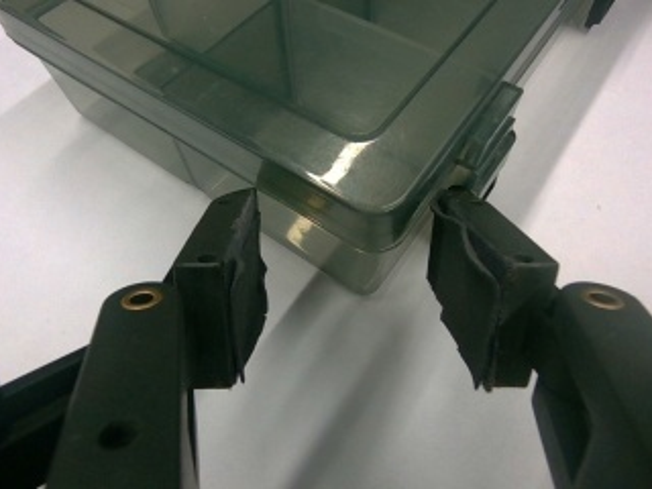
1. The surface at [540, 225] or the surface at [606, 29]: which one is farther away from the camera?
The surface at [606, 29].
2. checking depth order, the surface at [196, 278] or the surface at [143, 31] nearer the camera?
The surface at [196, 278].
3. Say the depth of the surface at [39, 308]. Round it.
5 in.
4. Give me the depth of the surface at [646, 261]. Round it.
5 in.
